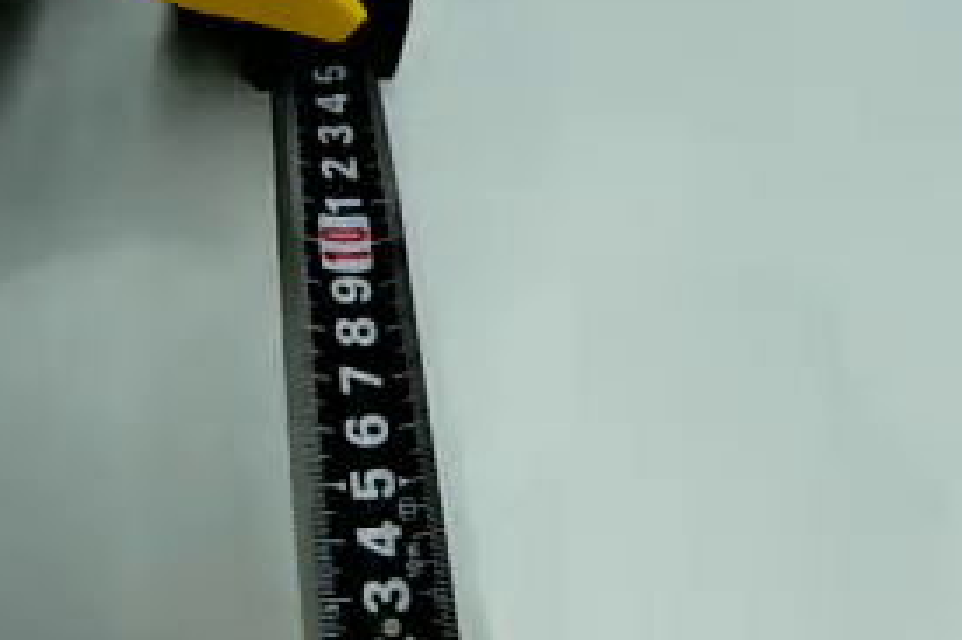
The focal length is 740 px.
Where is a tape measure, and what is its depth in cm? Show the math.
Location: (369, 487)
Edges: (296, 432), (428, 415)
Apparent size = √((428 - 296)² + (432 - 415)²) = 133 px
Actual size ≈ 2.3 cm
Distance from the camera = focal length · actual size / apparent size = 740 · 2.3 / 133 = 12.8 cm
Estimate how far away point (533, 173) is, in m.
0.166
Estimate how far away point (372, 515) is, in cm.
11.9
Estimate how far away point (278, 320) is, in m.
0.154
